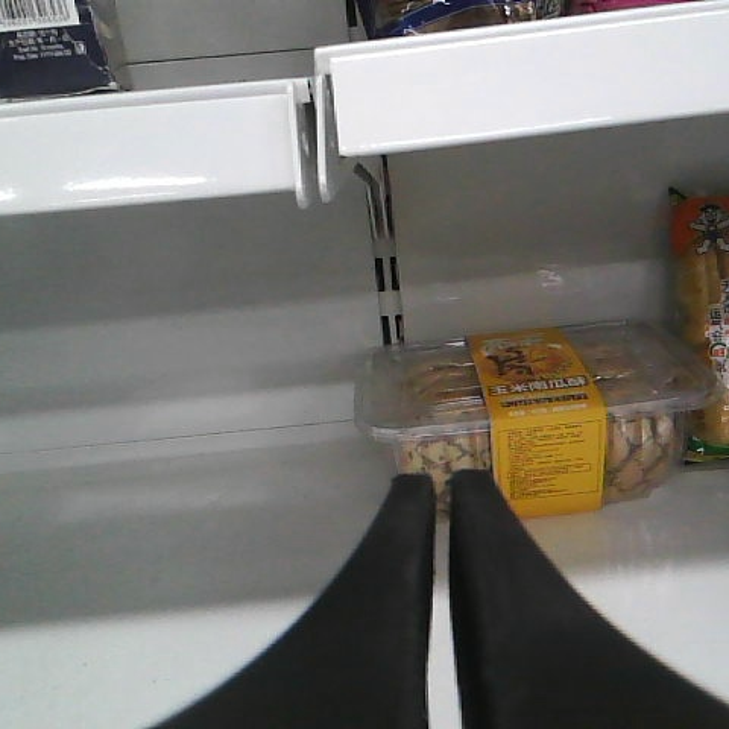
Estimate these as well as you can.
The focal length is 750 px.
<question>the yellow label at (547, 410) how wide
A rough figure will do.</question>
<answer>7 cm.</answer>
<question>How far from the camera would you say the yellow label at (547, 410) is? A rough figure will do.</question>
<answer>47 cm.</answer>
